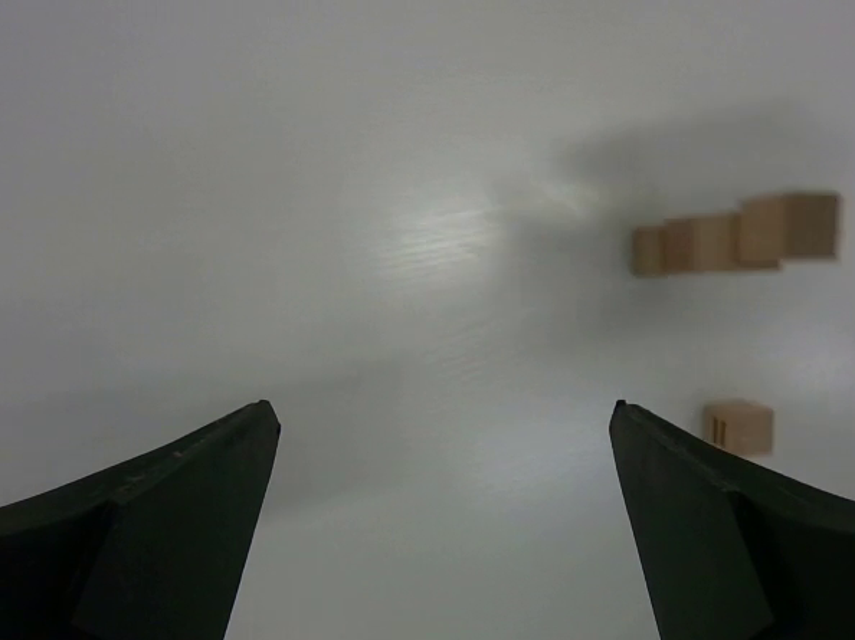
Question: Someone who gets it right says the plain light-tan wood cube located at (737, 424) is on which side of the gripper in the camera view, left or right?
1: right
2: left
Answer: 1

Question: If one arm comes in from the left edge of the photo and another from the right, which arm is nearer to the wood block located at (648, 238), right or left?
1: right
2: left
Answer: 1

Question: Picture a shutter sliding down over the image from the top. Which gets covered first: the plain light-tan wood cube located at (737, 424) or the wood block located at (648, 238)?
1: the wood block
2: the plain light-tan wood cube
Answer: 1

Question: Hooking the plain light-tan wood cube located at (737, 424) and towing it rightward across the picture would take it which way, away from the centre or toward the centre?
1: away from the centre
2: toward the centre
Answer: 1

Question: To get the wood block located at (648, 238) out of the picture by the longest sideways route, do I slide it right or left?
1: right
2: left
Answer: 2

